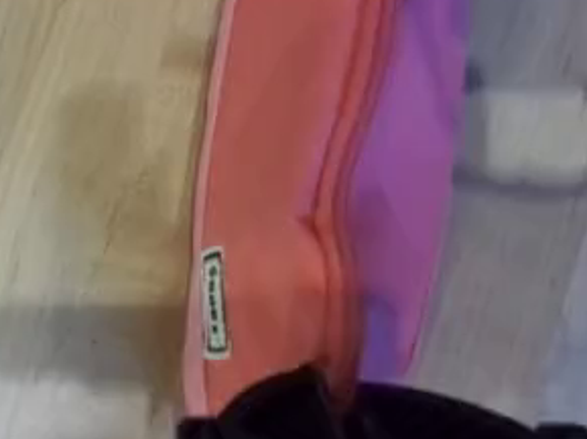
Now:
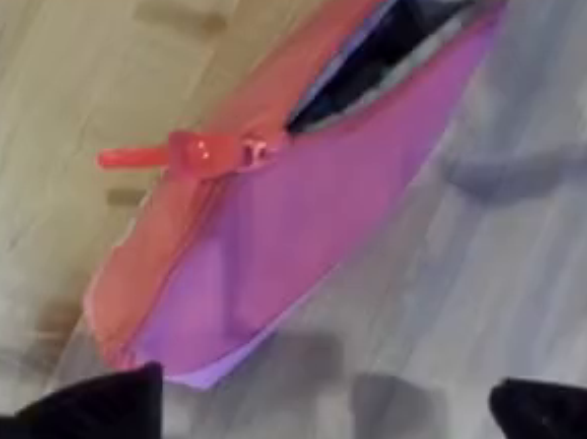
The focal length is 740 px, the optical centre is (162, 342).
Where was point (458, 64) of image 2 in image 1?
moved
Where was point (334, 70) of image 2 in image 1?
moved
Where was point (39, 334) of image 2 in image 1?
out of view
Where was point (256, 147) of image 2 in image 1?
moved
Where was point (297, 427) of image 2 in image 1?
out of view
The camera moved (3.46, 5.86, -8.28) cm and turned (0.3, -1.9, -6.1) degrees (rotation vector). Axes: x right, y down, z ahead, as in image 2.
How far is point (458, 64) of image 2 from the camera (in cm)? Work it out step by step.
In image 1: it moved, so can't triangulate
Depth ≈ 29.3 cm
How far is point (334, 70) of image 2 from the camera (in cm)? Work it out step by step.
In image 1: it moved, so can't triangulate
Depth ≈ 28.4 cm
